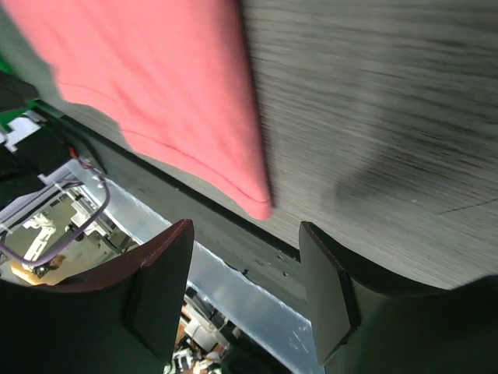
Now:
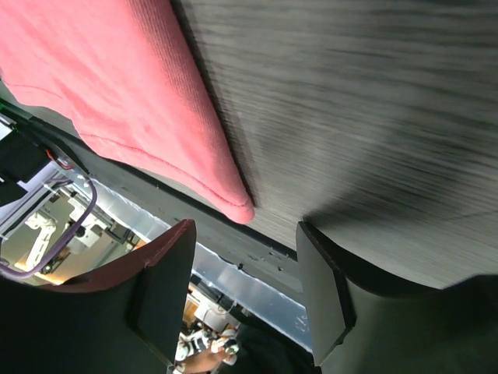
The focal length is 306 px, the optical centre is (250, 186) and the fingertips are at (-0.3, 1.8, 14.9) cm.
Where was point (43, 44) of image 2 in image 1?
[113, 49]
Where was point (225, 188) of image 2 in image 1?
[251, 184]
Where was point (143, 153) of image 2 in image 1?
[177, 150]
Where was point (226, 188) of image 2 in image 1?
[253, 184]
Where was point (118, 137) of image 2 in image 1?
[157, 135]
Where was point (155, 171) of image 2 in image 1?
[184, 169]
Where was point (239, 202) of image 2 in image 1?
[261, 199]
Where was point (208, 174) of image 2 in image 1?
[237, 171]
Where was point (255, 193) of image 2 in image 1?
[276, 193]
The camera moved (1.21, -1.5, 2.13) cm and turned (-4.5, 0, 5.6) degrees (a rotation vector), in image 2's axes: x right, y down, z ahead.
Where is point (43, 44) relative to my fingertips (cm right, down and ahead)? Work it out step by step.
In image 1: (113, 49)
Lens distortion: small
With the camera's turn undone = (113, 49) rotated by (4.5, 0, -5.6) degrees = (93, 34)
Parallax in x = 93 - 43 = 50 px
Pixels from centre = 93 - 250 = -157 px
Depth = (focal length · move right - pixels from centre · move ahead) / parallax = (306 · 1.21 - (-157) · 2.13) / 50 = (370.26 - (-334.41)) / 50 = 704.67 / 50 = 14.1 cm
Right of the camera ≈ -9.6 cm
Down from the camera ≈ -6.7 cm
Offset = (right, down, depth) - fingertips = (-9.6, -6.7, 14.1) - (-0.3, 1.8, 14.9) = (-9.3, -8.5, -0.8) cm
If I closed now, would that point be between the fingertips? no
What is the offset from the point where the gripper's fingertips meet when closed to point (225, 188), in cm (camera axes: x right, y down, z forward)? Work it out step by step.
In image 1: (251, 184)
Lens distortion: small
With the camera's turn undone = (251, 184) rotated by (4.5, 0, -5.6) degrees = (250, 160)
Parallax in y = 160 - 188 = -28 px
Pixels from centre = 160 - 186 = -26 px
Depth = (focal length · move down - pixels from centre · move ahead) / parallax = (306 · (-1.5) - (-26) · 2.13) / (-28) = (-459 - (-55.38)) / (-28) = -403.62 / (-28) = 14.4 cm
Right of the camera = (x - centre x) · depth / focal length = (225 - 250) · 14.4 / 306 = -1.2 cm
Down from the camera = (y - centre y) · depth / focal length = (188 - 186) · 14.4 / 306 = 0.1 cm
Offset = (right, down, depth) - fingertips = (-1.2, 0.1, 14.4) - (-0.3, 1.8, 14.9) = (-0.9, -1.7, -0.5) cm
If I closed now, would that point be between the fingertips? maybe
